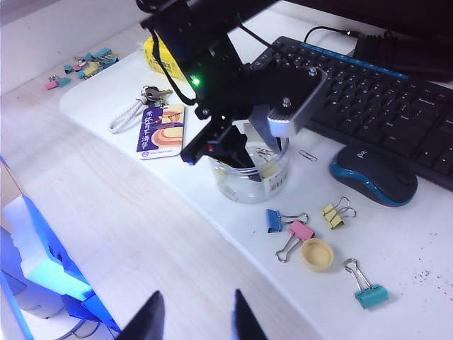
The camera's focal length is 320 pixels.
Query: find the forward offset of the mouse from the fingertips along the gripper's pointing direction
Answer in centimetres.
Result: Roughly 24 centimetres ahead of the tips.
Query: teleop check: sideways distance from claw to the yellow clip at pixel 330,212? Answer in centimetres.
Result: Just about 12 centimetres to the right.
Query: The mouse, left or right of the fingertips, and how much? Answer in centimetres.
Result: Just about 17 centimetres to the right.
Query: What distance along the pointing axis separates the jaws from the yellow clip at pixel 330,212? Answer in centimetres.
Result: 23 centimetres more.
